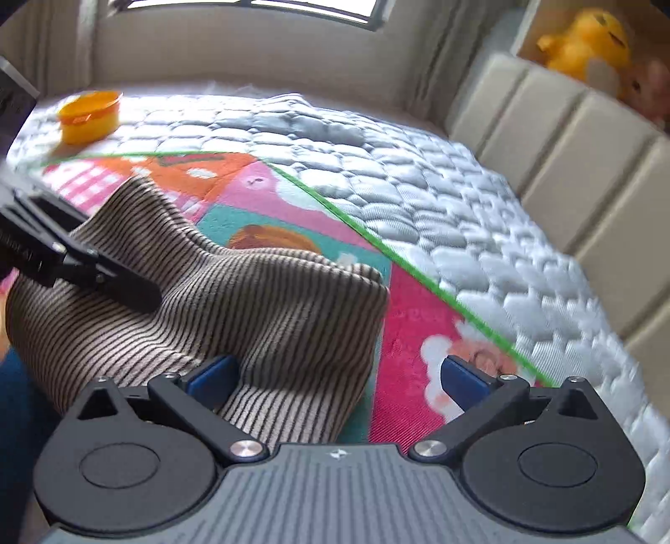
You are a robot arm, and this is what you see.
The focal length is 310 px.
Quick one: depth of point 378,19? Around 43.9 in.
Find the depth of point 408,289. The depth is 11.2 in.
Distance from camera to point 240,335: does it exceed 2 in? Answer yes or no. yes
Depth-wise, point 398,52 or point 133,103: which comes first? Point 133,103 is closer.
